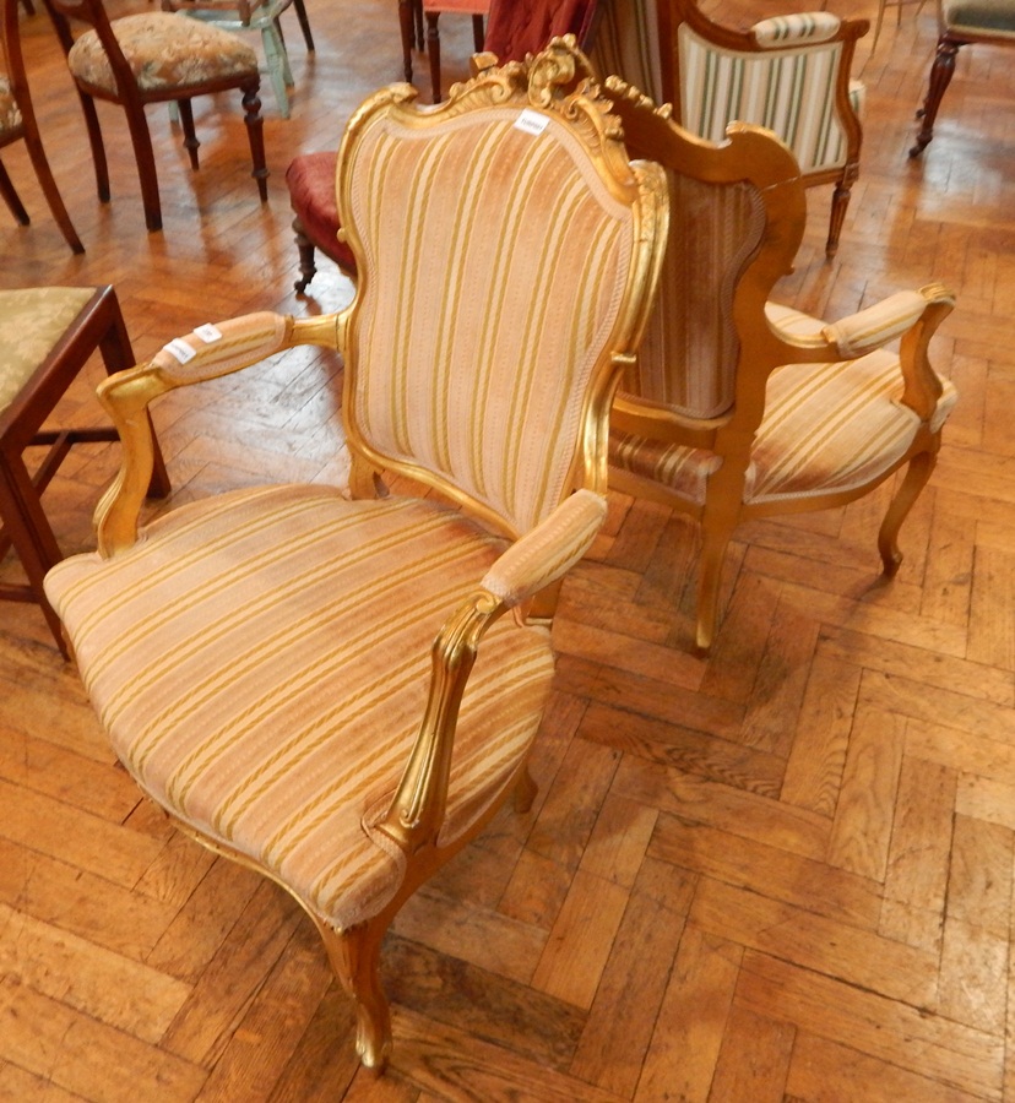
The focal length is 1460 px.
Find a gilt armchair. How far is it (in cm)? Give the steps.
Position in the image: (385, 598)
Endpoints: (253, 863), (569, 39)
Size in the image = sqrt((569 - 253)^2 + (863 - 39)^2) = 883 px
Physical size ≈ 96.3 cm
Distance = focal length * physical size / size in the image = 1460 * 96.3 / 883 = 159.2 cm
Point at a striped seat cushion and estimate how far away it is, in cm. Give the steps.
Position in the image: (297, 674)
Endpoints: (47, 586), (521, 755)
Size in the image = sqrt((521 - 47)^2 + (755 - 586)^2) = 503 px
Physical size ≈ 54.2 cm
Distance = focal length * physical size / size in the image = 1460 * 54.2 / 503 = 157.3 cm
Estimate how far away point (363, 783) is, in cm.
147.4
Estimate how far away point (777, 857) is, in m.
1.86
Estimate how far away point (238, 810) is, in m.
1.47
